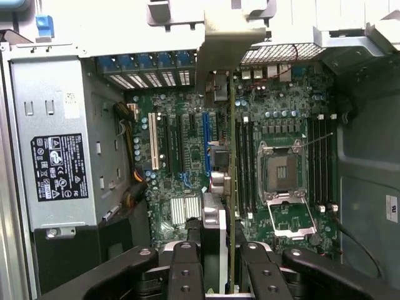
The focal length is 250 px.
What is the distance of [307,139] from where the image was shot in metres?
0.391

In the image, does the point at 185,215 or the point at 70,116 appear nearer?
the point at 70,116

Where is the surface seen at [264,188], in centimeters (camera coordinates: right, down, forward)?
(10.4, 5.7, 39.4)

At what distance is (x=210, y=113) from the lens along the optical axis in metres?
0.383

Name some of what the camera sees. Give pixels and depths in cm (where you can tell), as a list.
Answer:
- processor socket (285, 174): 39.4 cm
- card (232, 156)

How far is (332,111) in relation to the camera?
1.266 ft

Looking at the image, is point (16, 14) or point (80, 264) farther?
point (16, 14)

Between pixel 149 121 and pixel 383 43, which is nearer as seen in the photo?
pixel 383 43

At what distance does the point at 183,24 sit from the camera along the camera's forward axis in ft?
1.293

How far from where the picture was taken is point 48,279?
248 mm

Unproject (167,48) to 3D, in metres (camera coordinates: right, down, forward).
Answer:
(-0.030, -0.099, 0.230)

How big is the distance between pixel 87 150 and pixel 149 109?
160mm

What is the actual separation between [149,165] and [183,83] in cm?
13.6

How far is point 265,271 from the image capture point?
86 millimetres

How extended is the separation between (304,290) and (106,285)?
7.4cm

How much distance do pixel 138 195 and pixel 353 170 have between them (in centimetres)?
31.2

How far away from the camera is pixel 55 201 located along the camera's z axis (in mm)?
242

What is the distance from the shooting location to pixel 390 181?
0.952 ft
